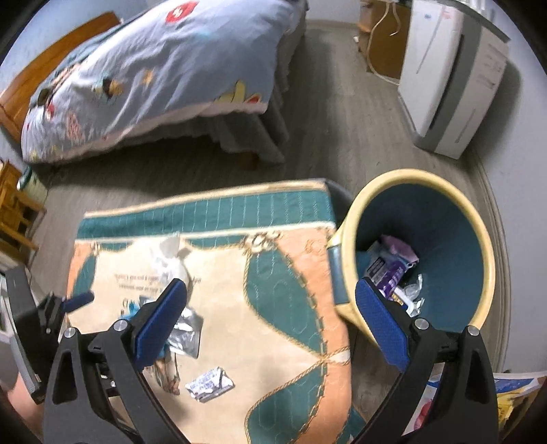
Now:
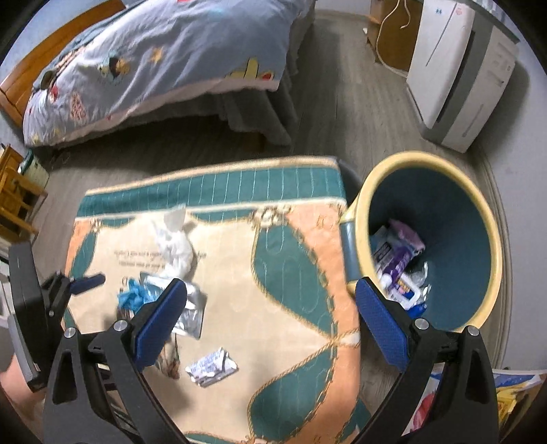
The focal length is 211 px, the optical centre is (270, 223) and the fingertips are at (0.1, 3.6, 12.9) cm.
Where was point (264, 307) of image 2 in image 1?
[257, 328]
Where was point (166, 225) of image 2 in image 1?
[162, 252]
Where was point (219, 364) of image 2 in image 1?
[216, 382]
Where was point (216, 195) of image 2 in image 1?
[208, 221]
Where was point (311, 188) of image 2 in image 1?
[300, 212]
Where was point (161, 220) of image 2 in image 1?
[157, 246]
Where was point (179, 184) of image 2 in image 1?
[173, 210]
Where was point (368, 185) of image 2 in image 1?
[357, 206]
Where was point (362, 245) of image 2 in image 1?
[348, 269]
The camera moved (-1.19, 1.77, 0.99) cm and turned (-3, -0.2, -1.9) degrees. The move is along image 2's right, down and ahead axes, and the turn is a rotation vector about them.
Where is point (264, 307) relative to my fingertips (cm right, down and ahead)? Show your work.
Same point in image 1: (257, 328)
Lens distortion: small
Corrected for the turn = (257, 328) rotated by (3, 0.2, 1.9) degrees = (255, 314)
Disparity in x = 255 − 264 = -9 px, too small to triangulate
Depth ≈ 21.8 cm
Right of the camera ≈ -0.7 cm
Down from the camera ≈ 9.2 cm
From the fingertips = (right, down, depth) − fingertips = (-0.7, 9.2, 21.8) − (0.1, 3.6, 12.9) = (-0.8, 5.6, 8.9) cm
Between the fingers? no
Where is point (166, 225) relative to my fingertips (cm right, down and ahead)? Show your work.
Same point in image 1: (162, 252)
Lens distortion: too large to triangulate
Depth ≈ 23.0 cm
Right of the camera ≈ -12.4 cm
Down from the camera ≈ 0.3 cm
From the fingertips = (right, down, depth) − fingertips = (-12.4, 0.3, 23.0) − (0.1, 3.6, 12.9) = (-12.5, -3.3, 10.1) cm
Between the fingers? no
